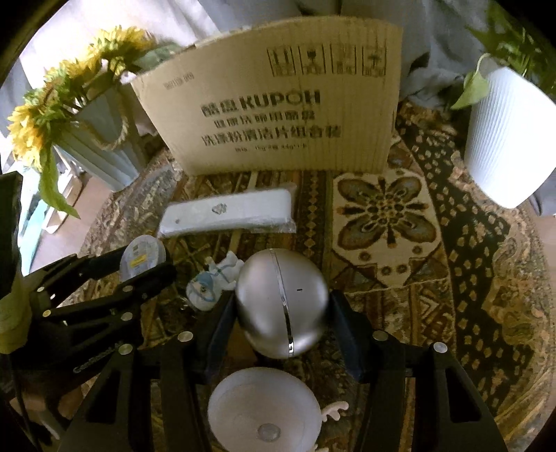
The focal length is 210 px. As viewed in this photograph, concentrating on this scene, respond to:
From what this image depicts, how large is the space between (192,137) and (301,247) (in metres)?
0.15

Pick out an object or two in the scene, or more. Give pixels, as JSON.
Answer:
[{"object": "rug", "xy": [469, 278]}]

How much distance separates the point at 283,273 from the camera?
10.8 cm

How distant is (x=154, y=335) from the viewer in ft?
0.50

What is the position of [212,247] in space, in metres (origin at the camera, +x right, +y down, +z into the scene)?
(-0.062, 0.008, 0.188)

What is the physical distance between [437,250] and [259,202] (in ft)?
0.54

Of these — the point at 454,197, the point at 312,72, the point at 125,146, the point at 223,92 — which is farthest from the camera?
the point at 125,146

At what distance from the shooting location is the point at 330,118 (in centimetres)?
15.1

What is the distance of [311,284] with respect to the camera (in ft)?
0.35

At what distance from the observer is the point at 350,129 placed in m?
0.16

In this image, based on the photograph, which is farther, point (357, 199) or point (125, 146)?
point (125, 146)

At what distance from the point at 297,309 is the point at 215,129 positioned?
0.17 m

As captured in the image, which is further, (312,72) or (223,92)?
(223,92)

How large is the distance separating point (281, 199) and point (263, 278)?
0.315ft

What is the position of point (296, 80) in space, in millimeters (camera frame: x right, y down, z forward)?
(11, -116, 126)

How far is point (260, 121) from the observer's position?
16.6 centimetres

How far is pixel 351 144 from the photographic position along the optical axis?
0.565 feet

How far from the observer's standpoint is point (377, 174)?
19.8 centimetres
